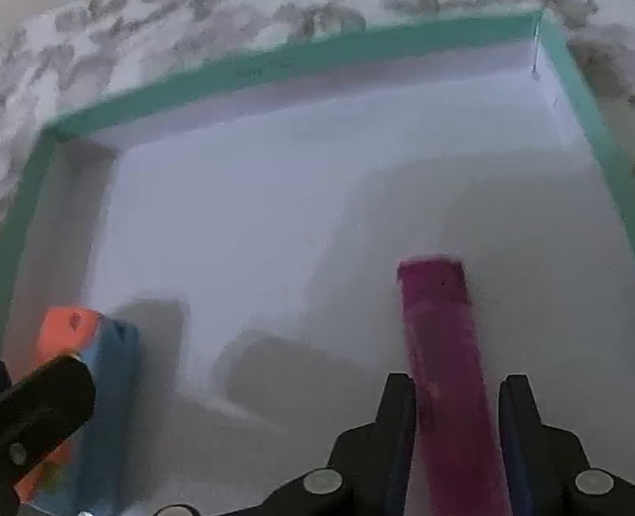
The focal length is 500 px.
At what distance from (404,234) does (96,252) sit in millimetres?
127

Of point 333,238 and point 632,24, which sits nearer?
point 333,238

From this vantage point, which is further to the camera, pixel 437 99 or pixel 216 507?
pixel 437 99

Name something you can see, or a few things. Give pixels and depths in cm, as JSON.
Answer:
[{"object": "magenta lighter", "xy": [452, 393], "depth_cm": 12.3}]

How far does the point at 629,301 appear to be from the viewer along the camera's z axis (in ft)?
0.422

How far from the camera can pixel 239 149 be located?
19.8 centimetres

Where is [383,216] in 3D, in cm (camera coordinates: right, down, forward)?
(2.2, -1.4, 16.6)

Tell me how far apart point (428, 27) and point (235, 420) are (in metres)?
0.156

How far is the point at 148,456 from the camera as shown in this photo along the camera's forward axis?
5.77 inches

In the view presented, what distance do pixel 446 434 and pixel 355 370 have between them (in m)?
0.034

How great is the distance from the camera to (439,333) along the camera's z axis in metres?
0.131

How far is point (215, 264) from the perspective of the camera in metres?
0.174

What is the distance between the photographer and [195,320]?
16.5cm

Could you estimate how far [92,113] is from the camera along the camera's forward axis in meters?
0.203

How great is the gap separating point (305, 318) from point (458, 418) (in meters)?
0.057

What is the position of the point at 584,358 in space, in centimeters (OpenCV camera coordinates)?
(7.5, 3.0, 12.5)

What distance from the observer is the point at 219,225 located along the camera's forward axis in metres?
0.182
